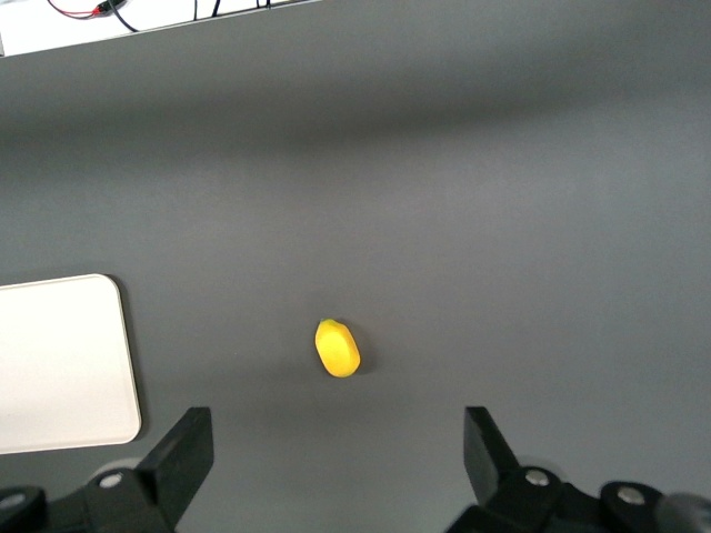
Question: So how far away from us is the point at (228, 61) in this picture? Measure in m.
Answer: 0.584 m.

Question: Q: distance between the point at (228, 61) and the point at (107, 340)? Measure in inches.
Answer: 16.7 in.

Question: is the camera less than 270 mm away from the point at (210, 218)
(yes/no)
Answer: No.

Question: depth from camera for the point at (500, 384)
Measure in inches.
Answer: 23.0 in.

